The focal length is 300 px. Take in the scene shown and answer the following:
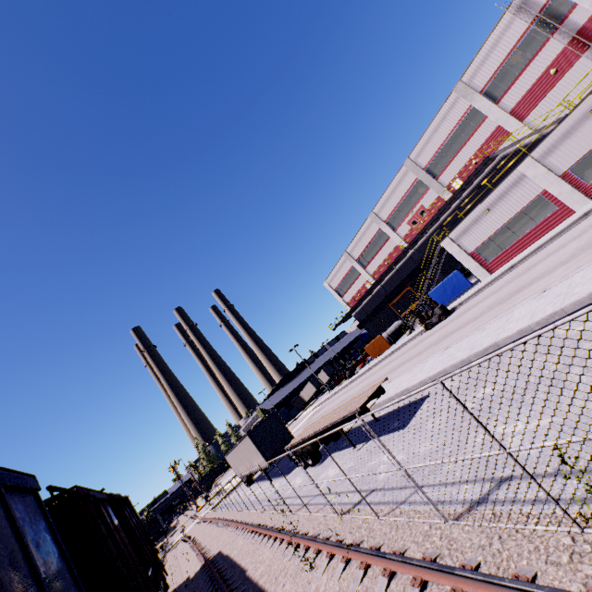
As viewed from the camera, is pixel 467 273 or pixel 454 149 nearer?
pixel 454 149

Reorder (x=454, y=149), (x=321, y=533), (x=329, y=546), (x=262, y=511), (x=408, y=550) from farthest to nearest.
(x=454, y=149), (x=262, y=511), (x=321, y=533), (x=329, y=546), (x=408, y=550)

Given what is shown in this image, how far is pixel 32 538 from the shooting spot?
4.02 m

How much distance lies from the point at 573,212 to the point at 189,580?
105 feet

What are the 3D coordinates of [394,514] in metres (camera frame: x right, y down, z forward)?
(2.07, 4.60, 6.22)

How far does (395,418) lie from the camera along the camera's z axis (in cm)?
1310

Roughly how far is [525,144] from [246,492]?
41.4 metres

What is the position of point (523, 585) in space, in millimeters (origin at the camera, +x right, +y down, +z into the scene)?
(2228, 2845, 2904)

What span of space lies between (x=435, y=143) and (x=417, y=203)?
6446mm

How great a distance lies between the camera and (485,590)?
331 centimetres

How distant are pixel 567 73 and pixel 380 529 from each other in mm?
34307

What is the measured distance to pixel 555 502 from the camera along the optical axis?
10.8 feet

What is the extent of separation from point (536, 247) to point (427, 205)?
54.8ft

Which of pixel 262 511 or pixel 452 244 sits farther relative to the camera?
pixel 452 244

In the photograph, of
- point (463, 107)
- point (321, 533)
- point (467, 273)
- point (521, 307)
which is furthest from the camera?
point (467, 273)

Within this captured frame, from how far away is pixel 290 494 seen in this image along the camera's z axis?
14.6 m

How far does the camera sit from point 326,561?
6.36 metres

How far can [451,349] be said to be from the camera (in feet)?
45.4

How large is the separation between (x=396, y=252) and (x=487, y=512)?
34.6 m

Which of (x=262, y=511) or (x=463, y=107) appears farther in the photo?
(x=463, y=107)

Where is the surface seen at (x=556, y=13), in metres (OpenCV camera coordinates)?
(19.79, -21.48, 22.50)

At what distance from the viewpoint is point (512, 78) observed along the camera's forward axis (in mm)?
25594

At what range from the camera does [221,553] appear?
45.4 feet
